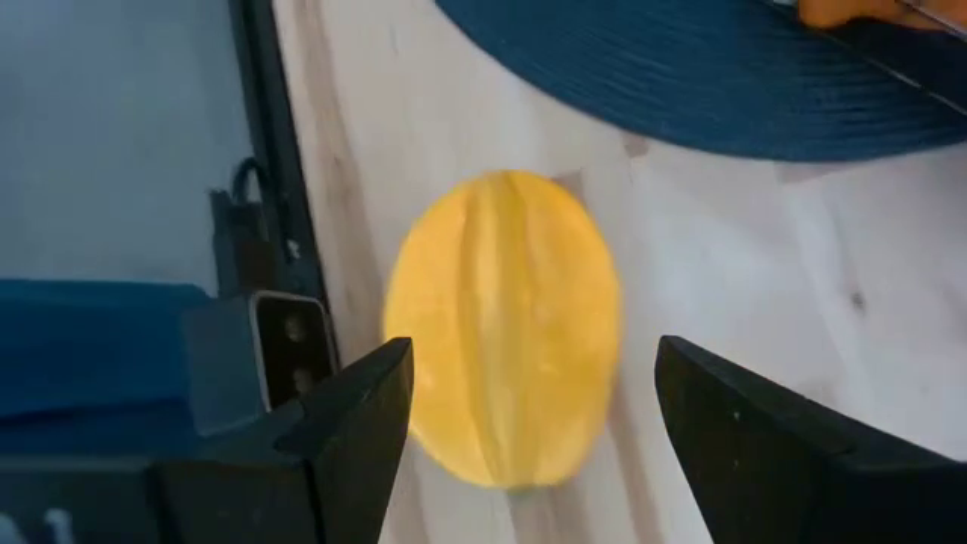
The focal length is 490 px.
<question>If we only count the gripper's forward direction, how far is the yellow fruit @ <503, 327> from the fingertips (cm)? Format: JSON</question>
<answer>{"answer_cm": 2.5}</answer>
